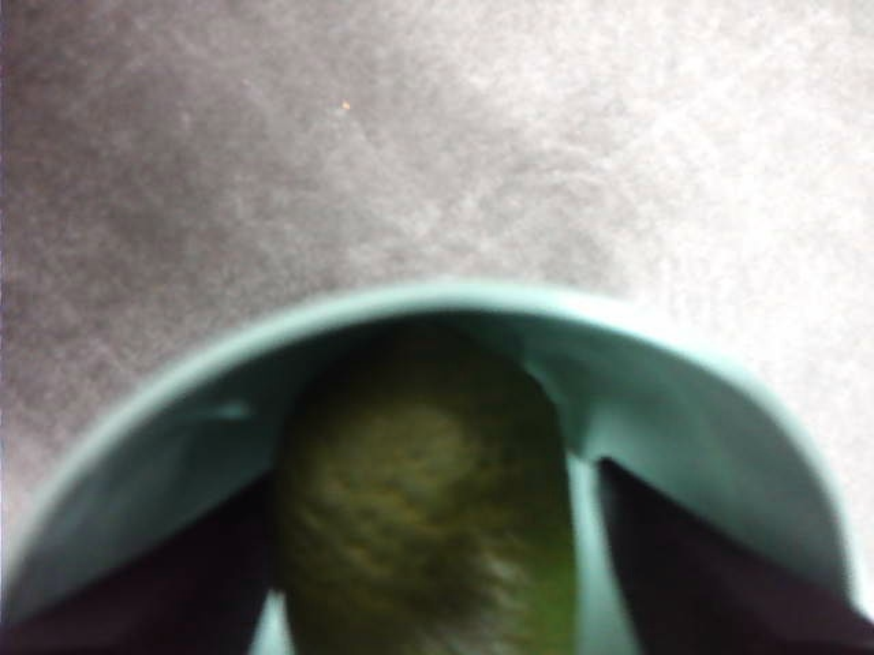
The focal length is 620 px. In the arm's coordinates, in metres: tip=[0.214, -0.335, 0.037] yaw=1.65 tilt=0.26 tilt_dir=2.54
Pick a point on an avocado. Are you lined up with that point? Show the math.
Avocado: at (424, 506)
Where the gripper would land: (452, 477)
Error right in the picture ~ -0.010 m
Error up in the picture ~ 0.011 m, after correcting for the viewing angle (in raw pixels, the point is below the landing spot)
Picture right, in the arm's axes = (cos(yaw), sin(yaw)) = (cos(1.65), sin(1.65)) = (-0.079, 0.997)
Picture up, in the arm's axes = (-sin(yaw), cos(yaw)) = (-0.997, -0.079)
Move = error right * picture right + error up * picture up = -0.010 * (-0.079, 0.997) + 0.011 * (-0.997, -0.079) = (-0.010, -0.011) m
Goal = tip + move = (0.214, -0.335) + (-0.010, -0.011) = (0.204, -0.346) m
Distance to move = sqrt((-0.010)**2 + (-0.011)**2) = 0.015 m
Lined up (within 0.02 m)? 0.015 < 0.02, so yes
